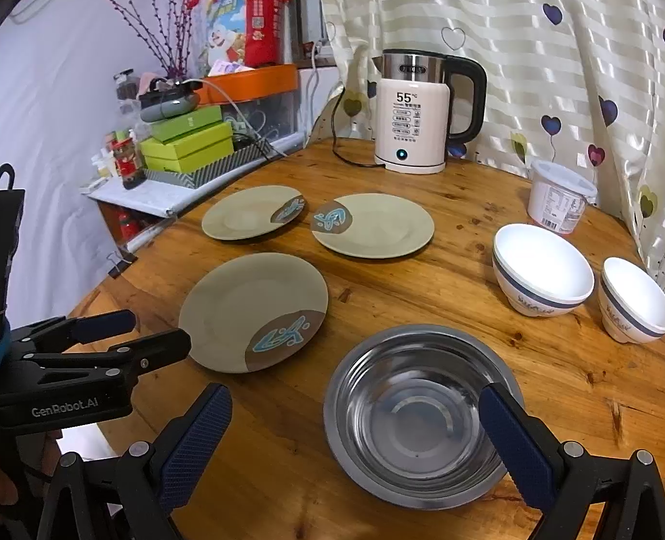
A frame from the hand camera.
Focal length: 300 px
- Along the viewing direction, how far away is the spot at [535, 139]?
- 50.1 cm.
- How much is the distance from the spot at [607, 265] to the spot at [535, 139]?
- 43.4 cm.
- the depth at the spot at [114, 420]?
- 19.2 cm.
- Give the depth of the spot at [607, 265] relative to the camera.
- 21.5 cm.
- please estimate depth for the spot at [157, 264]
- 36.5 cm.
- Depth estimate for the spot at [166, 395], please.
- 21.6 cm.
